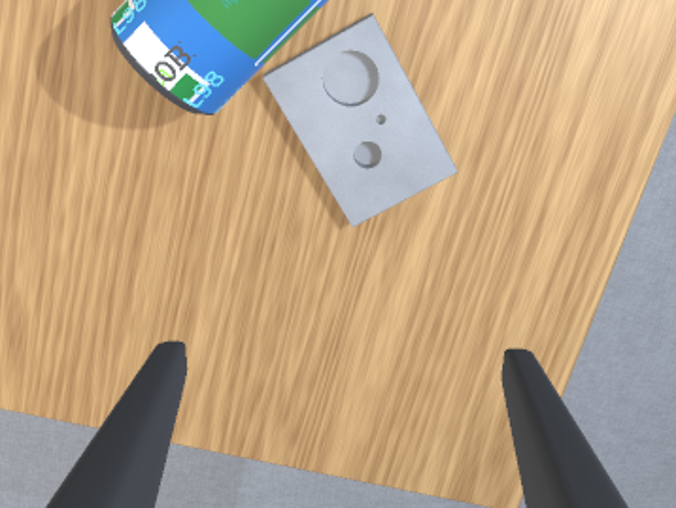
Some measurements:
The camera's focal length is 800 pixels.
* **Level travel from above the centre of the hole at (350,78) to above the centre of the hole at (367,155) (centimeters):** 4.2
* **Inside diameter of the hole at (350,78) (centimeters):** 2.9
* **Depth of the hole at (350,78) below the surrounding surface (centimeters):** 0.7
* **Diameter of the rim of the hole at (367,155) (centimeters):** 1.5
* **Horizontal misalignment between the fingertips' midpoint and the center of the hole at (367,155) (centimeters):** 4.6
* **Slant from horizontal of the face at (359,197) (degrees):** 0
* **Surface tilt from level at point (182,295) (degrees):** 0
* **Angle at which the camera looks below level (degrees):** 67
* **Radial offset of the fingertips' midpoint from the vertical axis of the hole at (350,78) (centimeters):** 0.6
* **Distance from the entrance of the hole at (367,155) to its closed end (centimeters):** 0.8
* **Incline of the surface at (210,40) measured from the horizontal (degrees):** 13
